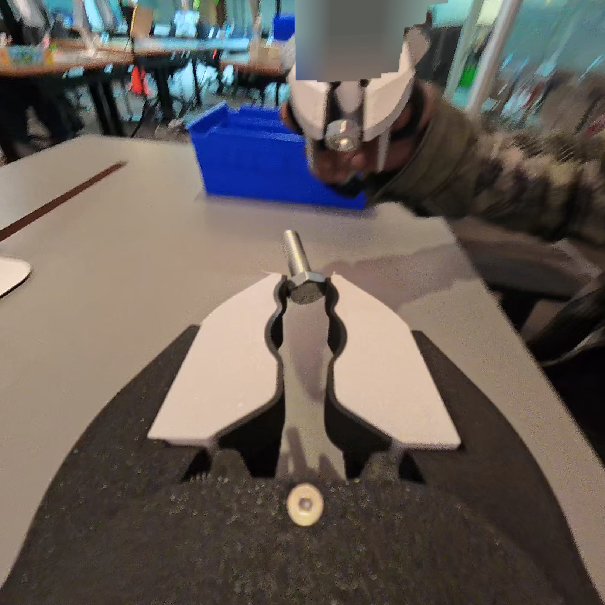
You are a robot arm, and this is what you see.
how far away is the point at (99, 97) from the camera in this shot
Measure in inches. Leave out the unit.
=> 101.7
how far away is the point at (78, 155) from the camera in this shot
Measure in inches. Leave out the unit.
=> 23.4
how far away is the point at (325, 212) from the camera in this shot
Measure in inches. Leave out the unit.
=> 18.9
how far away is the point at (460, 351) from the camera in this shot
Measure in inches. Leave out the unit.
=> 10.8
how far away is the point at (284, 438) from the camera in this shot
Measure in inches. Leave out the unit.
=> 8.1
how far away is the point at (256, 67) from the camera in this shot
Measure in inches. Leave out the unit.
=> 57.8
